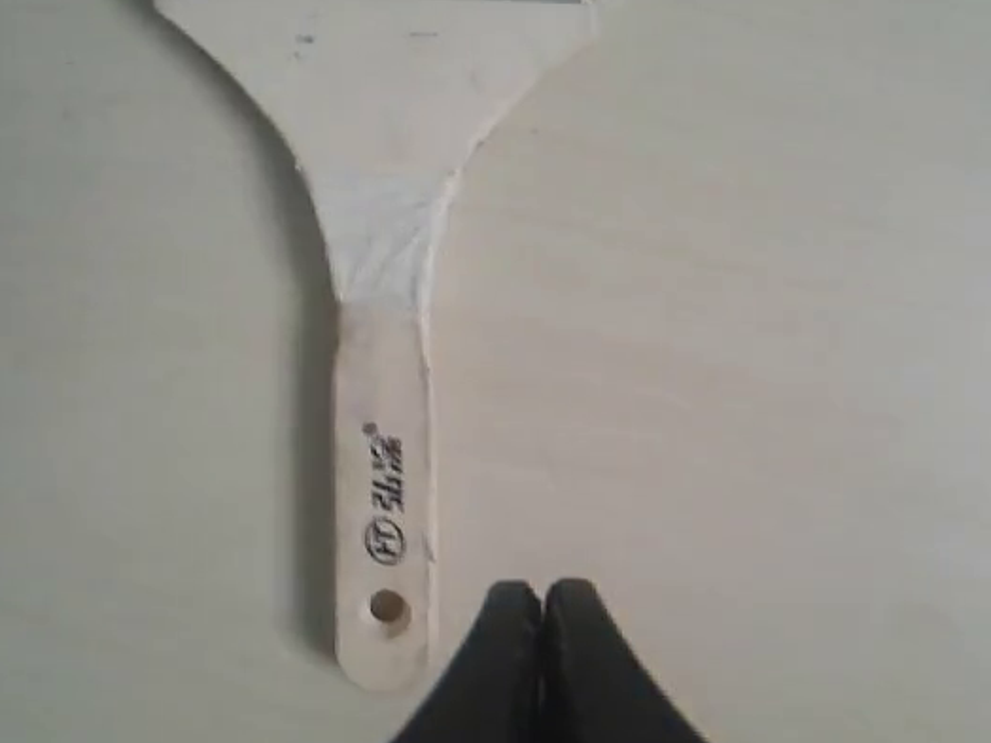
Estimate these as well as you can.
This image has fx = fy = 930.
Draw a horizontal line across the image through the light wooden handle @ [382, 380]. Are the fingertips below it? Yes.
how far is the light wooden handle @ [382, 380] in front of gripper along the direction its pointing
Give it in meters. Something like 0.106 m.
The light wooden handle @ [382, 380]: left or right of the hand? Left, as far as I can tell.
